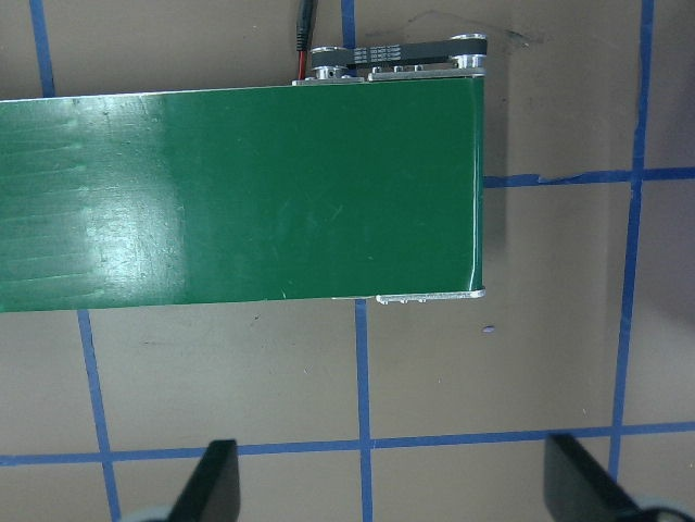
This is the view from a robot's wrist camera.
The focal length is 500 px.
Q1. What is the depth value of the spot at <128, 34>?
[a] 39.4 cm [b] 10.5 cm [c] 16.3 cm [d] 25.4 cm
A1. a

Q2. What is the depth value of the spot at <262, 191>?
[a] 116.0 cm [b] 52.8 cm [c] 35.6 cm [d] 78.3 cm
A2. c

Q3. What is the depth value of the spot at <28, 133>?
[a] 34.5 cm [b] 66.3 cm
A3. a

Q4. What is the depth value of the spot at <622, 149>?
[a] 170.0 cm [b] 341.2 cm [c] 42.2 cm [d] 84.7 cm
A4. c

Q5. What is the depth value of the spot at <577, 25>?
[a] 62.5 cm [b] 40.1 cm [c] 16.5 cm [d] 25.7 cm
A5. b

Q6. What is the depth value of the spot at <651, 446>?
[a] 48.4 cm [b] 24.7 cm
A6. a

